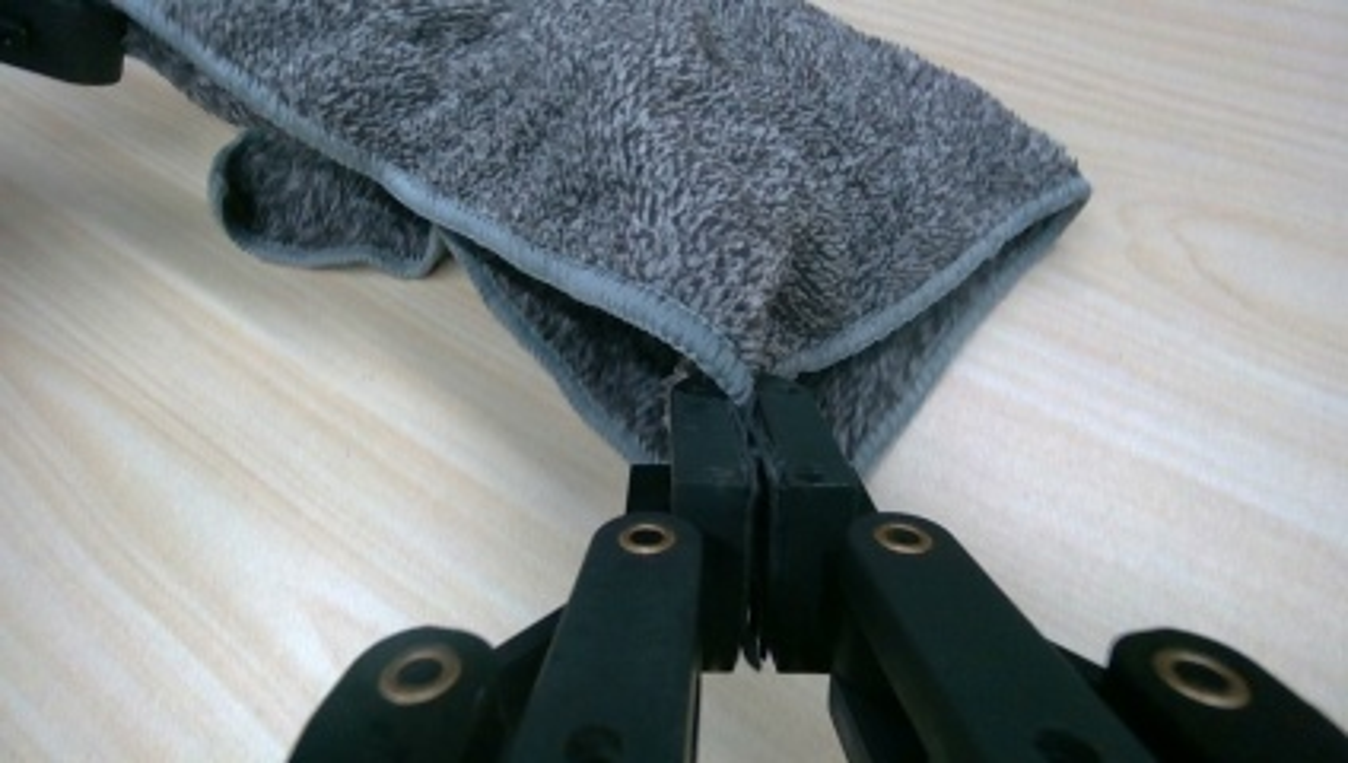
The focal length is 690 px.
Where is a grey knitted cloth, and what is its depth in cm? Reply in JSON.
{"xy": [726, 198], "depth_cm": 14.1}
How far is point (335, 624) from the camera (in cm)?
15.2
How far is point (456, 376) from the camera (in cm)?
17.9
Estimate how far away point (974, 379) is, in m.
0.17
